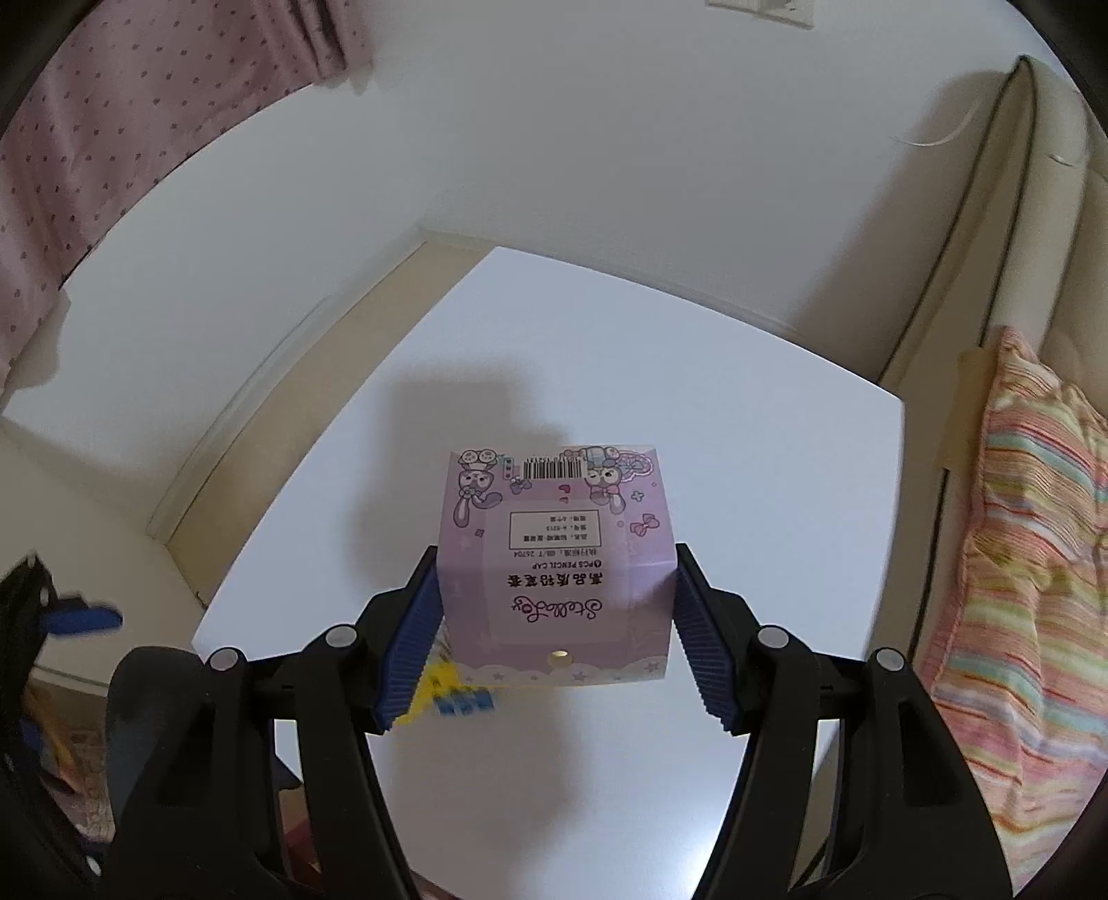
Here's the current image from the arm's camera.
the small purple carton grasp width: 2.4in
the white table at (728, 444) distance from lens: 8.9in
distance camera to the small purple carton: 4.2in
